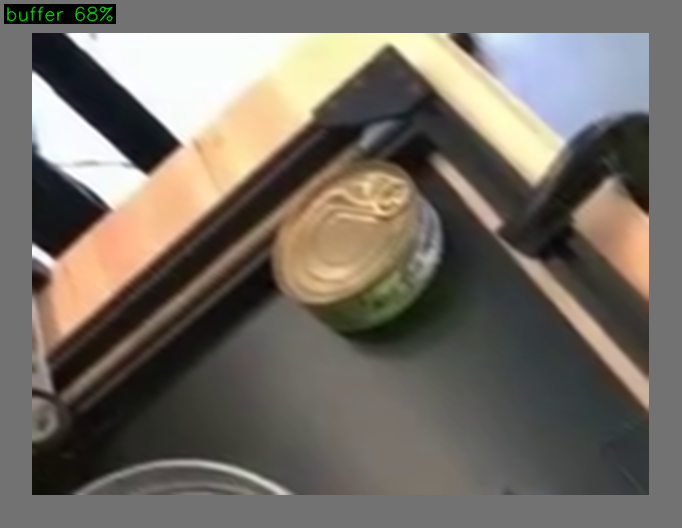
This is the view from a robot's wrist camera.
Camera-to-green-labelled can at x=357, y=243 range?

0.49 m.

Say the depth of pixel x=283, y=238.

0.53 m.

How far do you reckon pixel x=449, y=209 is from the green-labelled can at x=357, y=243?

0.05 m.

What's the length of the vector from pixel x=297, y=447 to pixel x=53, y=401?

0.19 m.

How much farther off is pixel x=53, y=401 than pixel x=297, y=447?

0.10 m.

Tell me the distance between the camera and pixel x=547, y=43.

1.83 m.

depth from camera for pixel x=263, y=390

0.51 m.

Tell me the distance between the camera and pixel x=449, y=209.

0.51 m.

